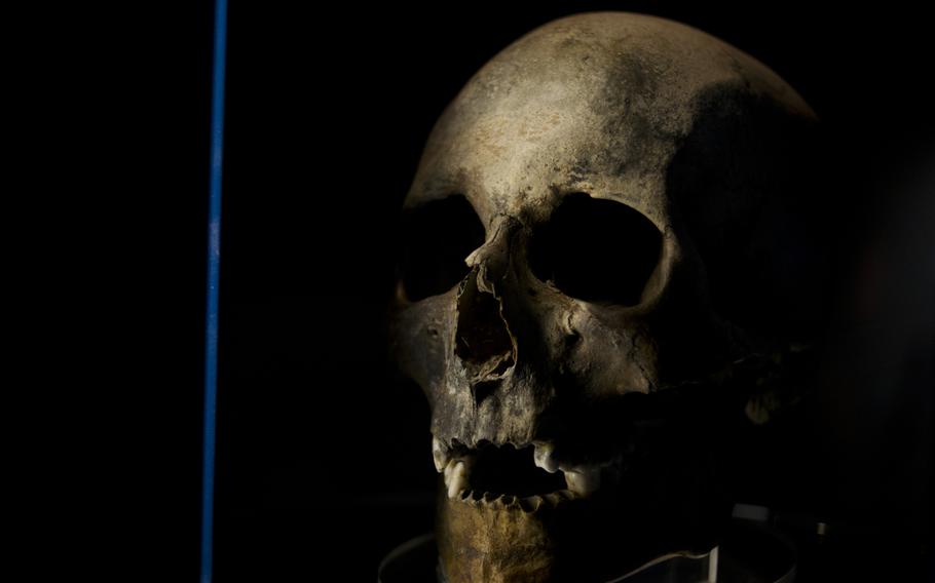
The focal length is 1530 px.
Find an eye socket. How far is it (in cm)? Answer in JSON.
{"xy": [596, 250], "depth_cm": 47.5}
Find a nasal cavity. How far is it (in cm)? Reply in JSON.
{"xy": [482, 334], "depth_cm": 42.8}
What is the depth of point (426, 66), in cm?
54.9
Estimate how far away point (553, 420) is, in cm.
42.1
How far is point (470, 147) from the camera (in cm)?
45.7
